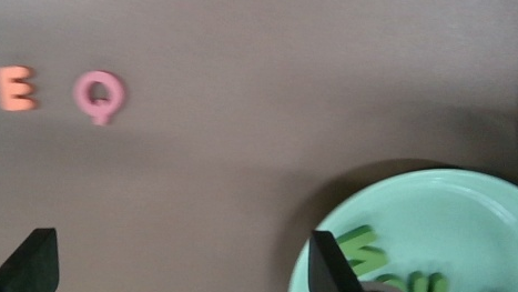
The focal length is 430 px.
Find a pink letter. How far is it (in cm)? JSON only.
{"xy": [101, 109], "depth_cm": 30.7}
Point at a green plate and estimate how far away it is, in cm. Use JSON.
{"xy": [466, 225], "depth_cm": 30.8}
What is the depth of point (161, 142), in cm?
31.7
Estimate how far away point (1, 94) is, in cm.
31.8
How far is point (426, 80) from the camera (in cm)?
30.0
